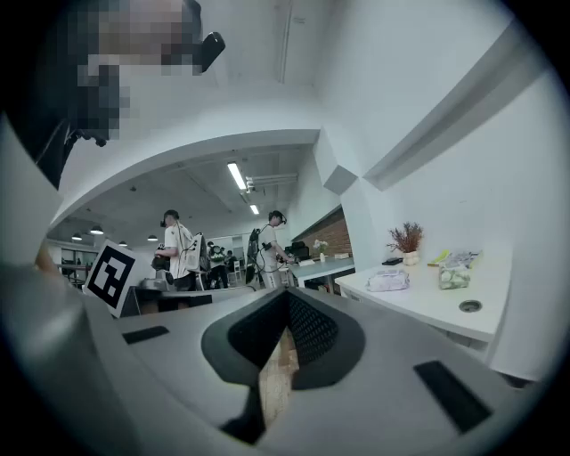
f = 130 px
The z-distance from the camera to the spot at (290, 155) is 3.05 meters.
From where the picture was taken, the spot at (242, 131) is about 1.17 meters away.
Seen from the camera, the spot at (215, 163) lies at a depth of 2.91 meters.
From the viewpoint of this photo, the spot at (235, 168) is 2.86 meters away.
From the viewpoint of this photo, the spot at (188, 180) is 3.18 meters away.
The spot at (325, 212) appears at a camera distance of 2.06 meters.
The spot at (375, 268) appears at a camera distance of 0.83 meters.
